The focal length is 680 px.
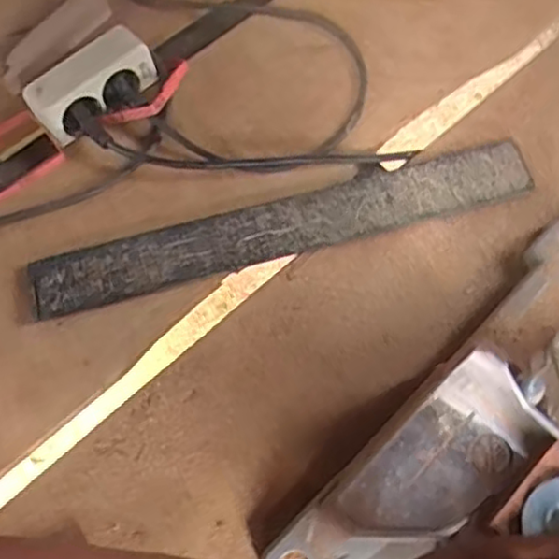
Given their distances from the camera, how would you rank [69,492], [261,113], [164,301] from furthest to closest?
1. [261,113]
2. [164,301]
3. [69,492]

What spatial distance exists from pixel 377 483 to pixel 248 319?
0.563 feet

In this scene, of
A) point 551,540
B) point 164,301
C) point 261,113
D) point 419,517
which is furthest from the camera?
point 261,113

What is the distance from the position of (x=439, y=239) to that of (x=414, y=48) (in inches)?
7.69

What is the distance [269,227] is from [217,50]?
17.7 cm

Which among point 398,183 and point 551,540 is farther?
point 398,183

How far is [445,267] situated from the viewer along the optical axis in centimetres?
54.3

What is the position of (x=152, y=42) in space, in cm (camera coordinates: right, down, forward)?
(-11.9, -22.2, 65.0)

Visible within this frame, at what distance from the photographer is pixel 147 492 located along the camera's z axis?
1.576 feet

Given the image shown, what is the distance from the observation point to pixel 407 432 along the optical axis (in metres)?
0.419

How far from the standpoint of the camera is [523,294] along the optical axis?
0.504 m

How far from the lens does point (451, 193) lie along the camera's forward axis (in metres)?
0.557

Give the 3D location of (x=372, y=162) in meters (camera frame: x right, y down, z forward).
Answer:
(0.079, -0.100, 0.585)

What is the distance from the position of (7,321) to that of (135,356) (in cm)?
10.2

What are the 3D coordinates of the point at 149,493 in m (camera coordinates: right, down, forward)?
(-0.093, 0.152, 0.480)

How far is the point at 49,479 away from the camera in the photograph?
48.8cm

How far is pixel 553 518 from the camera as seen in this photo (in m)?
0.360

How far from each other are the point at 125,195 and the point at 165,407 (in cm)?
17.8

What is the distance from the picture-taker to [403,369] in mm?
510

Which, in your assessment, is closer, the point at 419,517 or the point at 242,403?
the point at 419,517

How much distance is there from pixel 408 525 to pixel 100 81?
425 mm

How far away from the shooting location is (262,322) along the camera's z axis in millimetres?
523
